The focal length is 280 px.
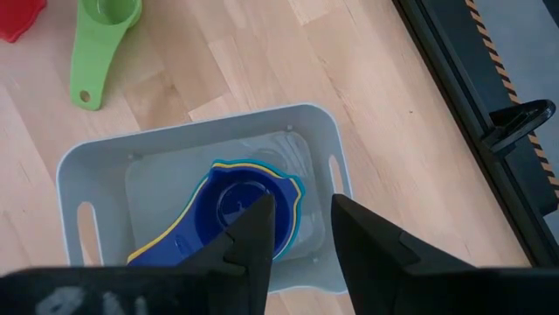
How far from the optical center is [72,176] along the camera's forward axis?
0.19 metres

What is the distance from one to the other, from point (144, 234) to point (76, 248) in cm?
7.3

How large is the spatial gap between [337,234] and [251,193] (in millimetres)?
148

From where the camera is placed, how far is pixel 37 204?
10.25 inches

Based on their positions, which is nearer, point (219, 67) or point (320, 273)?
point (320, 273)

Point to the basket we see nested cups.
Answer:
(240, 210)

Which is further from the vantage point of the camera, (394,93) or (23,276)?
(394,93)

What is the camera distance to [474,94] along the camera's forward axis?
27.5cm

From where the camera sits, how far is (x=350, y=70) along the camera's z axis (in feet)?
0.94

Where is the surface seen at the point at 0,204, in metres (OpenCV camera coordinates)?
(-0.257, 0.043, 0.258)

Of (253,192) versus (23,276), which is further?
(253,192)

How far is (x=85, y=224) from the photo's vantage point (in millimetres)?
262

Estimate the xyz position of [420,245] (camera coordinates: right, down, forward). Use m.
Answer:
(0.032, 0.020, 0.065)

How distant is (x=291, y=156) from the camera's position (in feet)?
0.91

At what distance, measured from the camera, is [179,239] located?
21.0 cm

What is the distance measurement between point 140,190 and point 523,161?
37.5 cm

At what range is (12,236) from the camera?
10.14 inches

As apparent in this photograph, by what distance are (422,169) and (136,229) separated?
0.28m
